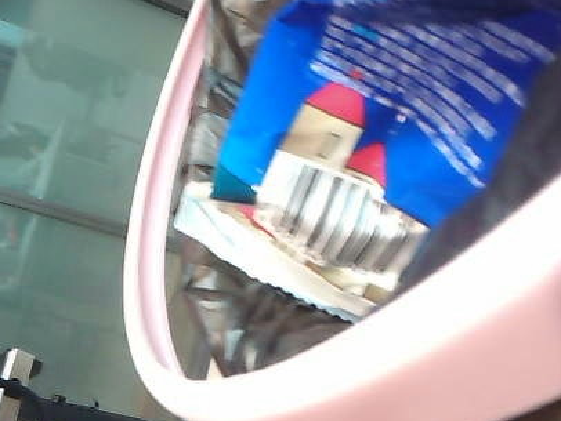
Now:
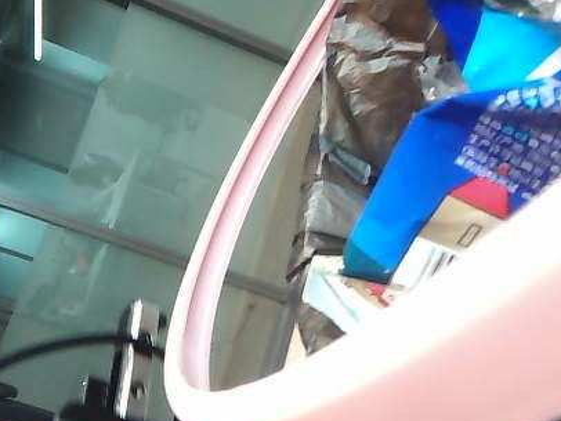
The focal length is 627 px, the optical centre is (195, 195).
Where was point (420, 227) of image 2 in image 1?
[280, 139]
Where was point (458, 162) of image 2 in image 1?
[313, 68]
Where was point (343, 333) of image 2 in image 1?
[223, 260]
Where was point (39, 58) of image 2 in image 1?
out of view
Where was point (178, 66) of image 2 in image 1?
[102, 30]
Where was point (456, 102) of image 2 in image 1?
[306, 2]
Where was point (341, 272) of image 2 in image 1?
[212, 196]
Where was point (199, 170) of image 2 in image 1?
[129, 136]
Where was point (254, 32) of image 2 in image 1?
out of view
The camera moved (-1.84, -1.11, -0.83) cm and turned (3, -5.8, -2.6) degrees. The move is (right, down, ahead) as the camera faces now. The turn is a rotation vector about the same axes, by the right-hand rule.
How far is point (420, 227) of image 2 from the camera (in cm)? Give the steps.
Same point in image 1: (280, 139)
Lens distortion: small
With the camera's turn undone = (280, 139) rotated by (-3, 5.8, 2.6) degrees = (347, 177)
Disparity in x = 347 - 420 = -73 px
Pixels from centre = 347 - 195 = 152 px
Depth = (focal length × move right - pixels from centre × move ahead) / disparity = (627 × (-1.84) - 152 × (-0.83)) / (-73) = (-1153.68 - (-126.16)) / (-73) = -1027.52 / (-73) = 14.1 cm
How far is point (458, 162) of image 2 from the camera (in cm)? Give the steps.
Same point in image 1: (313, 68)
Lens distortion: small
With the camera's turn undone = (313, 68) rotated by (-3, 5.8, 2.6) degrees = (384, 106)
Disparity in x = 384 - 458 = -74 px
Pixels from centre = 384 - 195 = 189 px
Depth = (focal length × move right - pixels from centre × move ahead) / disparity = (627 × (-1.84) - 189 × (-0.83)) / (-74) = (-1153.68 - (-156.87)) / (-74) = -996.81 / (-74) = 13.5 cm
